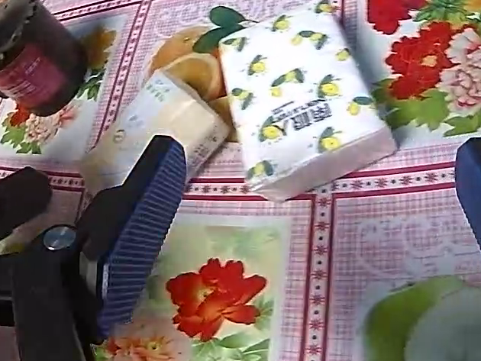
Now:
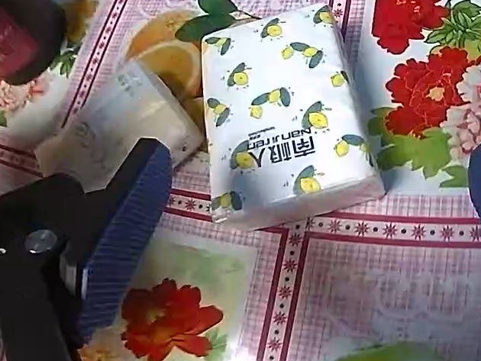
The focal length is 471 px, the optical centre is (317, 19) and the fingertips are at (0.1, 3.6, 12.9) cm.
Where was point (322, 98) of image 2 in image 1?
[331, 71]
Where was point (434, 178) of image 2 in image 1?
[437, 130]
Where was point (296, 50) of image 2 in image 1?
[304, 37]
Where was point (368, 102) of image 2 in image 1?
[371, 77]
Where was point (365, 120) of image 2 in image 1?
[371, 90]
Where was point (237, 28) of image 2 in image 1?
[249, 29]
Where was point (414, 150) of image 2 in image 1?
[416, 110]
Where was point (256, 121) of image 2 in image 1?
[277, 99]
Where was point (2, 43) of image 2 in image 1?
[31, 75]
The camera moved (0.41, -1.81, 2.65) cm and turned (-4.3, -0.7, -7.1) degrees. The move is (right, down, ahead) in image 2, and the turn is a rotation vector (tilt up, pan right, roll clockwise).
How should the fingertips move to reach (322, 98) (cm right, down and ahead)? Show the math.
Same point in image 1: (331, 71)
Lens distortion: small
With the camera's turn undone = (331, 71) rotated by (4.3, 0.7, 7.1) degrees = (332, 37)
Disparity in y = 37 − 98 = -61 px
Pixels from centre = 37 − 19 = 18 px
Depth = (focal length × move down − pixels from centre × move ahead) ÷ disparity = (471 × (-1.81) − 18 × 2.65) ÷ (-61) = (-852.51 − 47.7) ÷ (-61) = -900.21 ÷ (-61) = 14.8 cm
Right of the camera = (x − centre x) × depth ÷ focal length = (322 − 317) × 14.8 ÷ 471 = 0.2 cm
Down from the camera = (y − centre y) × depth ÷ focal length = (98 − 19) × 14.8 ÷ 471 = 2.5 cm
From the fingertips = (right, down, depth) − fingertips = (0.2, 2.5, 14.8) − (0.1, 3.6, 12.9) = (0.1, -1.1, 1.9) cm
Would the fingertips close on that exact spot? no
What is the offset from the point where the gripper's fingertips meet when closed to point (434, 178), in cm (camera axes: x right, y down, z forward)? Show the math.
Same point in image 1: (437, 130)
Lens distortion: large, but it mostly cancels out here
With the camera's turn undone = (437, 130) rotated by (4.3, 0.7, 7.1) degrees = (429, 108)
Disparity in y = 108 − 178 = -70 px
Pixels from centre = 108 − 19 = 89 px
Depth = (focal length × move down − pixels from centre × move ahead) ÷ disparity = (471 × (-1.81) − 89 × 2.65) ÷ (-70) = (-852.51 − 235.85) ÷ (-70) = -1088.36 ÷ (-70) = 15.5 cm
Right of the camera ≈ 4.1 cm
Down from the camera ≈ 5.6 cm
From the fingertips = (right, down, depth) − fingertips = (4.1, 5.6, 15.5) − (0.1, 3.6, 12.9) = (4.0, 2.0, 2.6) cm
Would the fingertips close on that exact spot? no
